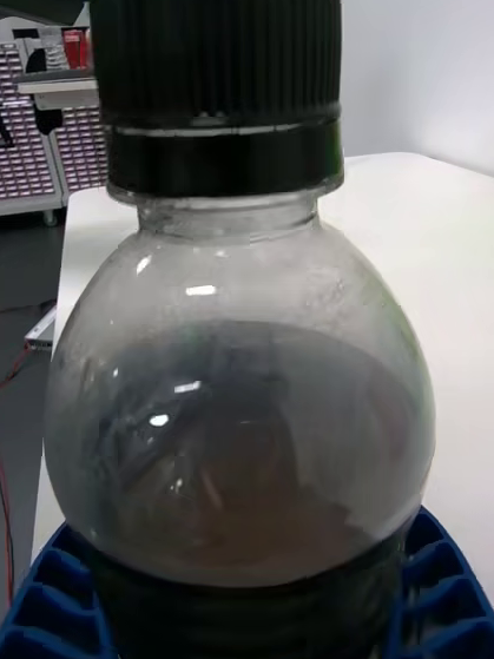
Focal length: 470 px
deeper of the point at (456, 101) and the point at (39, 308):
The point at (39, 308)
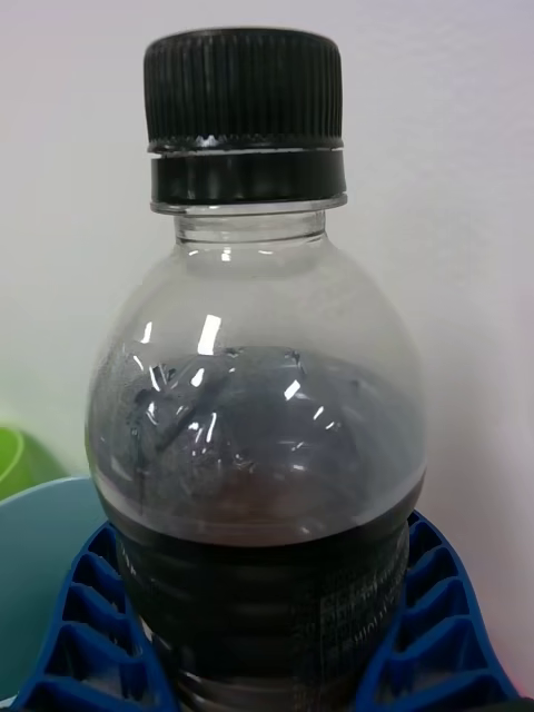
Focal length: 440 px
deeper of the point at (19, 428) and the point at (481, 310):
The point at (19, 428)
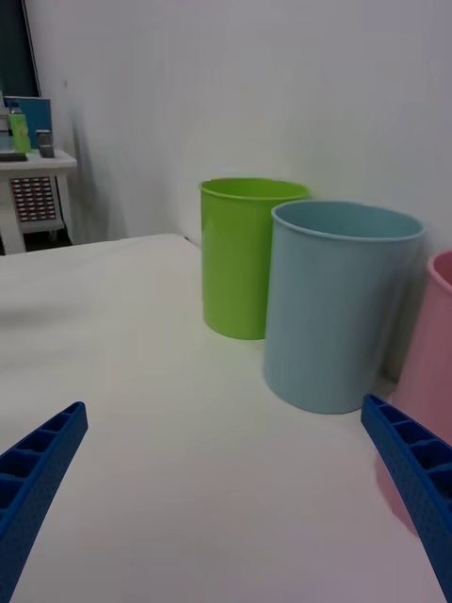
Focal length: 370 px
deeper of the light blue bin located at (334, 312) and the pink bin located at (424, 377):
The light blue bin
